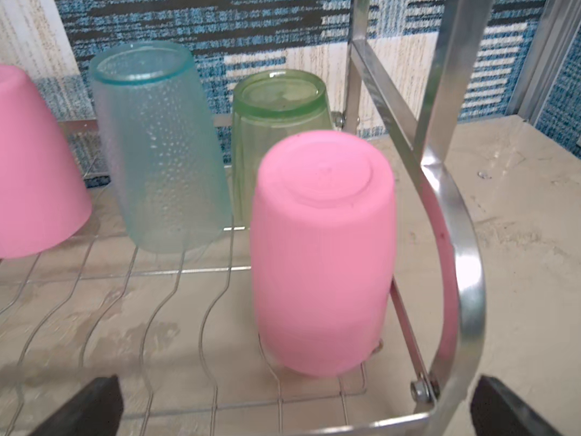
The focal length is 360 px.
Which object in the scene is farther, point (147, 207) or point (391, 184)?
point (147, 207)

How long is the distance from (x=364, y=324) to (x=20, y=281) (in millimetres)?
293

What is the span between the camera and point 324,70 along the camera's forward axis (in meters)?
0.43

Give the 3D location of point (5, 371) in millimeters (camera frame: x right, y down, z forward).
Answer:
(-196, 98, 260)

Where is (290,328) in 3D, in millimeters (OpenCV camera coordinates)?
(0, 49, 178)

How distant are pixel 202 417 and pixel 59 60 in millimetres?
325

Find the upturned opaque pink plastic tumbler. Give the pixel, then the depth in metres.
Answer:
(322, 251), 0.143 metres

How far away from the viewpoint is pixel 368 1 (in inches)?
10.12

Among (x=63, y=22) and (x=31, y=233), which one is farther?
(x=63, y=22)

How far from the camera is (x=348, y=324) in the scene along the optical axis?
0.565 ft

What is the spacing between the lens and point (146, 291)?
0.30 meters

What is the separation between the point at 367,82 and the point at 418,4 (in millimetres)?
243

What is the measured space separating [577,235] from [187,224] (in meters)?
0.35

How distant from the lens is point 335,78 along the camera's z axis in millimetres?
436

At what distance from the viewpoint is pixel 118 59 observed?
208 mm

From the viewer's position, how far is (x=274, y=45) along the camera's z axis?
0.39 metres

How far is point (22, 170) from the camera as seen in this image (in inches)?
9.00

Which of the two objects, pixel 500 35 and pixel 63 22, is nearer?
pixel 63 22
